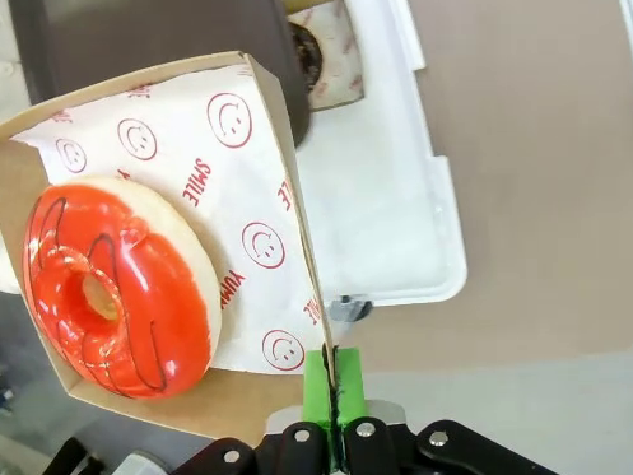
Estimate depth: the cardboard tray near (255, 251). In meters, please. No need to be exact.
About 0.17 meters.
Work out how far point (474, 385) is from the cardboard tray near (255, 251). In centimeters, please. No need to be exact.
That's roughly 143 centimeters.
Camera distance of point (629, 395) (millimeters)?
1231 millimeters from the camera.
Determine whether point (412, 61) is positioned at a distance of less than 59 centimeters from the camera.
yes
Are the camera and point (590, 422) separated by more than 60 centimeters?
yes
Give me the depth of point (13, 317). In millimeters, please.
Around 2658 millimeters.
